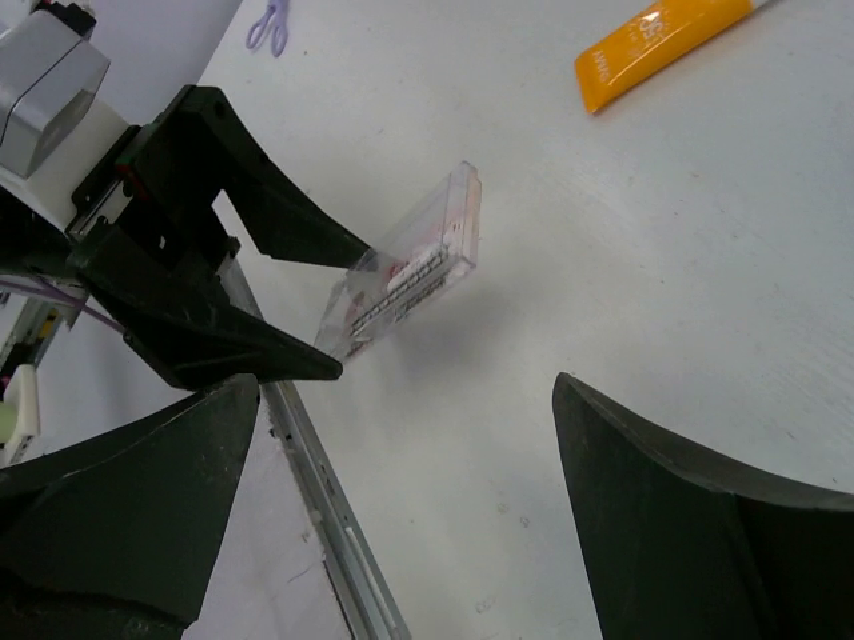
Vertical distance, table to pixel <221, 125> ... 16.8 cm.
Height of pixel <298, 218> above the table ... 11.9 cm.
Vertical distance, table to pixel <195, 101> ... 18.1 cm.
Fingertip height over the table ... 15.6 cm.
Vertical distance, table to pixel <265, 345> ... 13.5 cm.
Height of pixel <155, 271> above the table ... 18.5 cm.
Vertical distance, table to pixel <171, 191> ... 17.8 cm.
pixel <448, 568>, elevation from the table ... 0.0 cm.
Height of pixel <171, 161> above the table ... 18.2 cm.
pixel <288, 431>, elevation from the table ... 0.0 cm.
